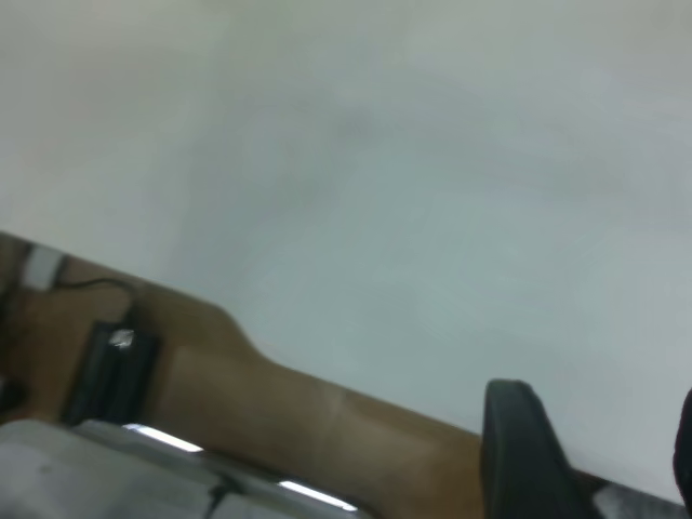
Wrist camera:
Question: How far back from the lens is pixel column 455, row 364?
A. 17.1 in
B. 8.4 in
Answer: A.

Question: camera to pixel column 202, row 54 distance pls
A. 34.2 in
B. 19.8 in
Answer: B.

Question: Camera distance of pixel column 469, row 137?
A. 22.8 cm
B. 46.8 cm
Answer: B.

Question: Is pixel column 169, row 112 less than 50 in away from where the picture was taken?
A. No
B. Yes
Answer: B.

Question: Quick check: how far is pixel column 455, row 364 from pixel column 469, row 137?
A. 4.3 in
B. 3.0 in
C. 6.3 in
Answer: C.

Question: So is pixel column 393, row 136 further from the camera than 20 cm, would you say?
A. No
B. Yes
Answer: B.

